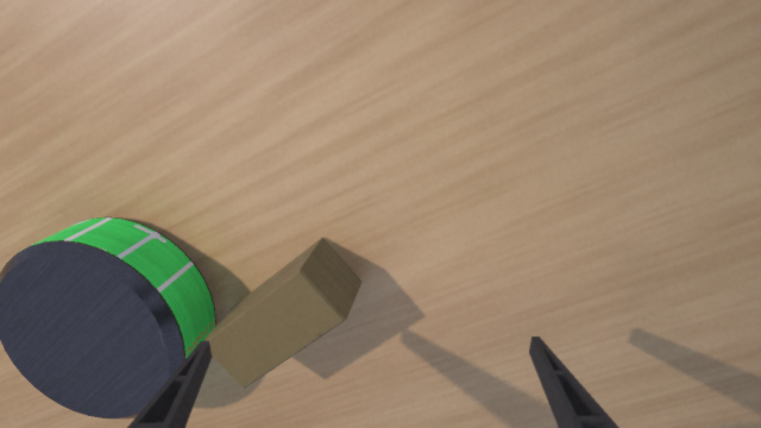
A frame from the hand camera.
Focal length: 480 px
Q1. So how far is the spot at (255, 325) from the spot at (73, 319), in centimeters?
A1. 7.5

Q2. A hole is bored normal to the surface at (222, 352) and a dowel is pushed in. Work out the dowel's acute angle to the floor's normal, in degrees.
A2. 0

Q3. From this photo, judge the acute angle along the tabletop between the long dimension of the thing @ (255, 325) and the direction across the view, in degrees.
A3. 40

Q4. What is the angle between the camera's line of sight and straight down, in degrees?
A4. 22

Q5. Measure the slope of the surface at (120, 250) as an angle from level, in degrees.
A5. 90

